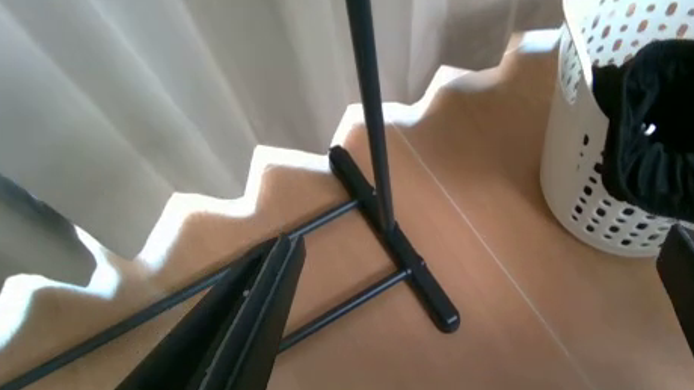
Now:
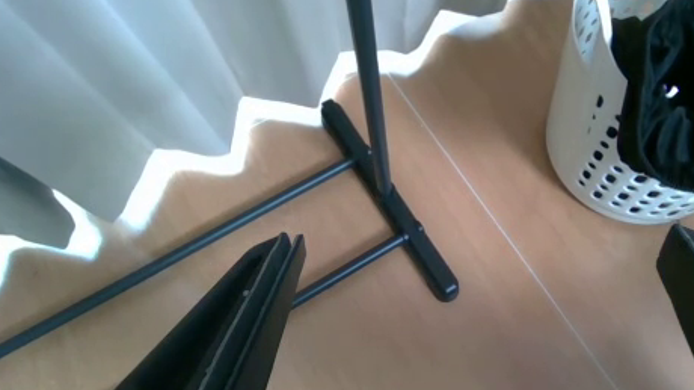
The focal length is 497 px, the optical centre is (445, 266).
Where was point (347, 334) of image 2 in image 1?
[352, 366]
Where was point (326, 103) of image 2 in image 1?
[334, 149]
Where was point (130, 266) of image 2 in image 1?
[146, 302]
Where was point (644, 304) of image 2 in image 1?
[640, 334]
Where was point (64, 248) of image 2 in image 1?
[85, 286]
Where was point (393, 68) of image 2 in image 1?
[397, 117]
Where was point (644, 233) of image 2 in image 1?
[636, 266]
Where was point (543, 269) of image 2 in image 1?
[541, 302]
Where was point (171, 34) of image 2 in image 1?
[195, 87]
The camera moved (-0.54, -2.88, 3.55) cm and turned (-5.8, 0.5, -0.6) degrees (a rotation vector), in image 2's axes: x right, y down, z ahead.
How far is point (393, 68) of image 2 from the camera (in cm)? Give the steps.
Same point in image 1: (397, 117)
Lens distortion: small
Corrected for the turn = (397, 117) rotated by (5.8, -0.5, 0.6) degrees = (393, 60)
Shift in y = 60 − 68 = -8 px, too small to triangulate
Depth ≈ 92.1 cm
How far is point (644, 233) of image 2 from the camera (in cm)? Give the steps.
Same point in image 1: (636, 266)
Lens distortion: small
Corrected for the turn = (636, 266) rotated by (5.8, -0.5, 0.6) degrees = (632, 218)
Shift in y = 218 − 233 = -15 px
Pixels from centre = 218 − 266 = -48 px
Depth = (focal length × move down − pixels from centre × move ahead) ÷ shift = (497 × (-2.88) − (-48) × 3.55) ÷ (-15) = (-1431.36 − (-170.4)) ÷ (-15) = -1260.96 ÷ (-15) = 84.1 cm
